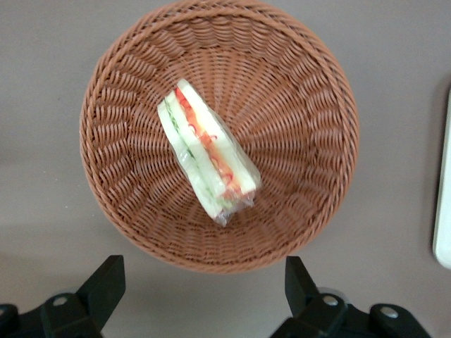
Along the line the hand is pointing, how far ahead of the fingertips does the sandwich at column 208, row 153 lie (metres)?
0.090
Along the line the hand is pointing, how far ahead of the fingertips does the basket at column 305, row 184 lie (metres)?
0.172
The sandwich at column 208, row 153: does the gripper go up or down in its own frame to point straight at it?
up
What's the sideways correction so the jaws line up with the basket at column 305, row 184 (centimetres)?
right: 10.8
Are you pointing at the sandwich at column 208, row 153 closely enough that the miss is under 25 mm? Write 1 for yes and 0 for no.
0
